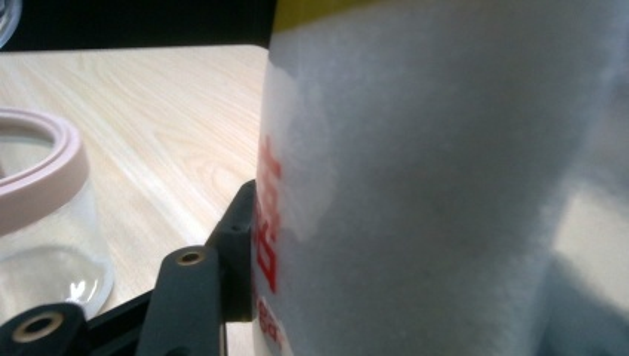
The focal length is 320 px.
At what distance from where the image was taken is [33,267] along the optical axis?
185 mm

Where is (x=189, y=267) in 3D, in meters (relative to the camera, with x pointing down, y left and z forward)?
(0.021, 0.029, 0.074)

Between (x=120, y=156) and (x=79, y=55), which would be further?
(x=79, y=55)

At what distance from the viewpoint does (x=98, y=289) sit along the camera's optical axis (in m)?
0.180

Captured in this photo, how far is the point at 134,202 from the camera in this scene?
0.816ft

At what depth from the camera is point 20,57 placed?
0.436 metres

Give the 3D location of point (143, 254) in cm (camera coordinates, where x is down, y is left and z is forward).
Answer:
(4.9, 11.0, 20.7)

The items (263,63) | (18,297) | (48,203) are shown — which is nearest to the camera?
(48,203)

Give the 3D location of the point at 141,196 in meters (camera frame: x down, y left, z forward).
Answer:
(0.015, 0.137, 0.255)

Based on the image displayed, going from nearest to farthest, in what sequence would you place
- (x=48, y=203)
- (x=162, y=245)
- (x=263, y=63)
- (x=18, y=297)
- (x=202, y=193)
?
(x=48, y=203), (x=18, y=297), (x=162, y=245), (x=202, y=193), (x=263, y=63)

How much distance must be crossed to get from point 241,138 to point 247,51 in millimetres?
384

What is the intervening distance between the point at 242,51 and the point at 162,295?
0.674 metres

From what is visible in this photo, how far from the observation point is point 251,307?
80mm

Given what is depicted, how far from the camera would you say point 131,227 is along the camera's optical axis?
0.741 feet

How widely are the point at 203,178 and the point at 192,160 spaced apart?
3.2cm

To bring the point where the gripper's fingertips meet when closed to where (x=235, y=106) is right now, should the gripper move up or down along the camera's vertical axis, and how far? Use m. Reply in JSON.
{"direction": "up", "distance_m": 0.103}

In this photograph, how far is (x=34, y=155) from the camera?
0.466 ft

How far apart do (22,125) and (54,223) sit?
5.0 centimetres

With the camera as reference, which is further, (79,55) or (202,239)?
(79,55)

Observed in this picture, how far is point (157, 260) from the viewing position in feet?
0.674

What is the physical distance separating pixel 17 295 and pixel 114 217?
71mm

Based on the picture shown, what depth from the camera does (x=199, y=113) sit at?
0.395 meters

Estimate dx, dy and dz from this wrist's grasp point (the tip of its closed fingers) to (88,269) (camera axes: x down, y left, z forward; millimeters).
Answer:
(48, 143, 78)

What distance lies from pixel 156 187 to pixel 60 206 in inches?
5.77

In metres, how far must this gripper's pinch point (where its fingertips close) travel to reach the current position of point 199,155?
0.243

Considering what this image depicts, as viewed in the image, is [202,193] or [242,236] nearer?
[242,236]

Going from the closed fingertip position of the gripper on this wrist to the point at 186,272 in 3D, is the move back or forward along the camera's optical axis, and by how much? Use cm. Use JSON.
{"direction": "back", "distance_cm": 4.0}
